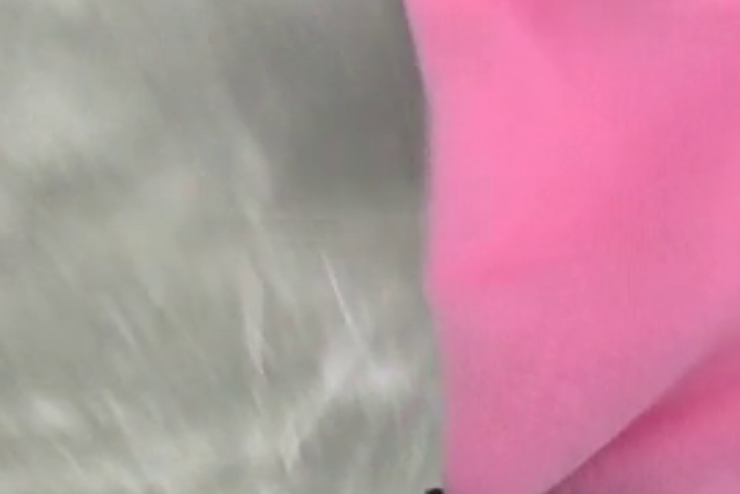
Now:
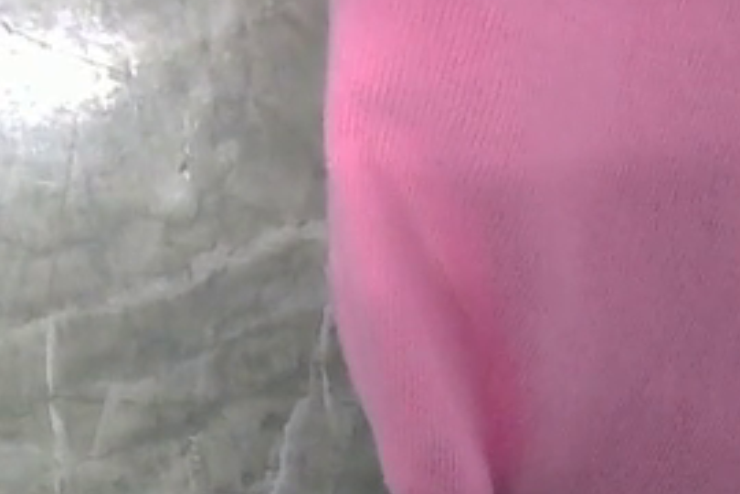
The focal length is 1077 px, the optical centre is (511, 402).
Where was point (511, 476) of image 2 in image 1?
moved
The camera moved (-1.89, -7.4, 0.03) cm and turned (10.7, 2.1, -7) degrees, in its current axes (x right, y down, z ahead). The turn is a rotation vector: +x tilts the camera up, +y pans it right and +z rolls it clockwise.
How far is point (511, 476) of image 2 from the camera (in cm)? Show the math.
In image 1: it moved, so can't triangulate
Depth by eye ≈ 14.3 cm
